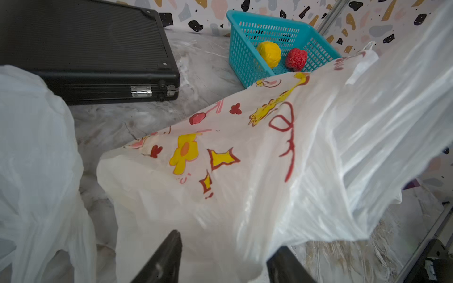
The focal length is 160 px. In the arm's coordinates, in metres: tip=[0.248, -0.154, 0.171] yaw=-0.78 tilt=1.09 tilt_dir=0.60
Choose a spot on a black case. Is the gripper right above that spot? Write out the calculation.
Black case: at (95, 46)
Spot straight below the gripper: (186, 249)
Gap right in the image ≈ -0.185 m
Gap up in the image ≈ 0.252 m
Image right, in the arm's axes = (cos(yaw), sin(yaw)) = (cos(-0.78), sin(-0.78)) = (0.711, -0.703)
Image up, in the arm's axes = (-sin(yaw), cos(yaw)) = (0.703, 0.711)
Move = gap right × image right + gap up × image up = -0.185 × (0.711, -0.703) + 0.252 × (0.703, 0.711) = (0.046, 0.309) m
Goal = tip + move = (0.248, -0.154) + (0.046, 0.309) = (0.294, 0.155) m
Distance to move = √(0.046² + 0.309²) = 0.312 m
Lined up (within 0.02 m)? 0.312 ≥ 0.02, so no
